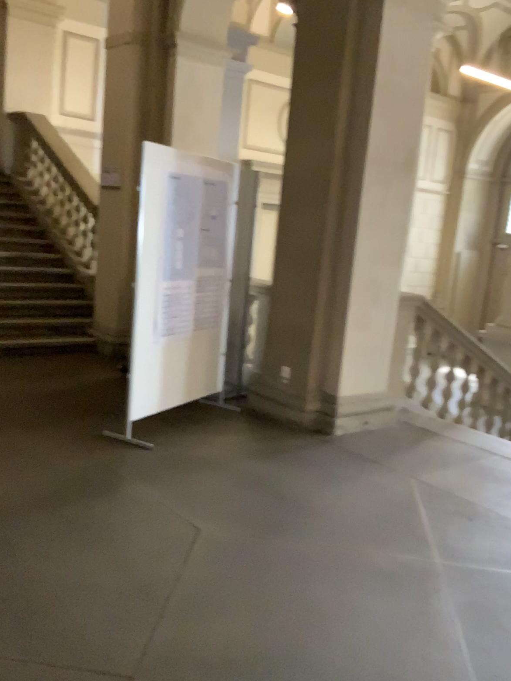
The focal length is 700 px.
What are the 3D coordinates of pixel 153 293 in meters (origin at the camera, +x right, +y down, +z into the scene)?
(-0.67, -0.31, 4.62)

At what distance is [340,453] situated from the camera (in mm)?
4818

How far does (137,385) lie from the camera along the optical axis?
186 inches

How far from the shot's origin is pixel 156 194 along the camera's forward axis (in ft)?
14.9

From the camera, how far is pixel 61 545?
314 centimetres

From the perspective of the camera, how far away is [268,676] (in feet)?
7.71

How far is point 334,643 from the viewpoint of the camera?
8.44 feet

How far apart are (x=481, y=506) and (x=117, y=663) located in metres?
2.45

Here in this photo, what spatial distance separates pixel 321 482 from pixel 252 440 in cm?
88

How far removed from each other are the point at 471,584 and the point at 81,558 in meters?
1.72

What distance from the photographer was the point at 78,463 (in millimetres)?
4189

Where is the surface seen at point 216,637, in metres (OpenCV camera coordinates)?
(-0.14, 1.08, 2.55)

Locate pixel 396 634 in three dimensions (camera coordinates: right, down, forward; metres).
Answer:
(0.54, 1.13, 2.67)

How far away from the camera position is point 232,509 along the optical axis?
373cm

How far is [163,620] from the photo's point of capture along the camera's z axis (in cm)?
263

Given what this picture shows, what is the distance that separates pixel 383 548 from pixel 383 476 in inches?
41.3

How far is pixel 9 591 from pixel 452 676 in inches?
66.3
